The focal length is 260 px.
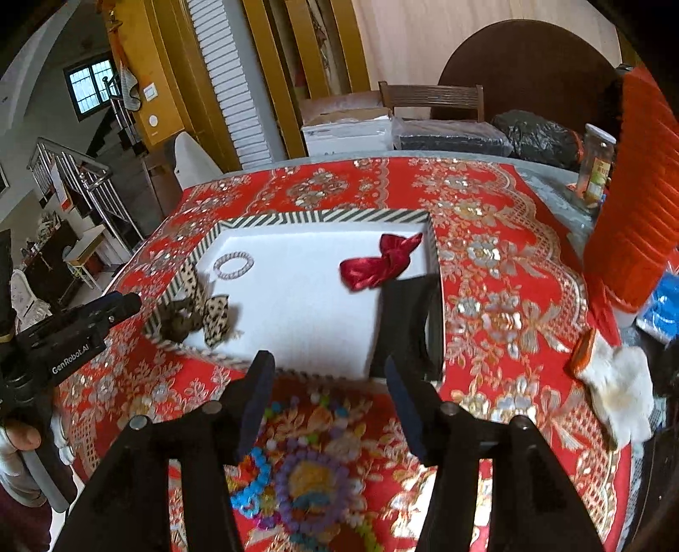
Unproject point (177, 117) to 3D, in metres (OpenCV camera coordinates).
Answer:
(-0.731, -0.842, 0.899)

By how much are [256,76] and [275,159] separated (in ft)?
1.520

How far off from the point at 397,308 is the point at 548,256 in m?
0.254

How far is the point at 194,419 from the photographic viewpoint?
0.069 m

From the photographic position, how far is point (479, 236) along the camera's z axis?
0.310 meters

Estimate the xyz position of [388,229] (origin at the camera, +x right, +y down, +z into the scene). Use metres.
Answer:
(0.082, -0.083, 0.340)

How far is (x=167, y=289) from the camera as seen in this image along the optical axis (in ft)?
1.009

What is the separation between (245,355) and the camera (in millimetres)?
258

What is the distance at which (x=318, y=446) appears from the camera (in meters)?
0.186

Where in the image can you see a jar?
[596,168]

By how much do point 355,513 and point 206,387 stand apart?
0.190 m

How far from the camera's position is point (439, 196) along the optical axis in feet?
1.297

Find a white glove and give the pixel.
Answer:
(615, 389)

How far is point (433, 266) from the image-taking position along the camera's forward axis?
26.4 centimetres

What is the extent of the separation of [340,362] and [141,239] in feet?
8.483

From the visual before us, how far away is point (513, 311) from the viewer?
8.90 inches

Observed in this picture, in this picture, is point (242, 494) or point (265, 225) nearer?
point (242, 494)

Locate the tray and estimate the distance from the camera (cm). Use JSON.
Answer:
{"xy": [323, 218], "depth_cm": 35.4}

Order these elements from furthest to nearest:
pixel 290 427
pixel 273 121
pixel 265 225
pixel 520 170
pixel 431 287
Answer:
1. pixel 273 121
2. pixel 520 170
3. pixel 265 225
4. pixel 431 287
5. pixel 290 427

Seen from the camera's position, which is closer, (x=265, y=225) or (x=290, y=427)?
(x=290, y=427)
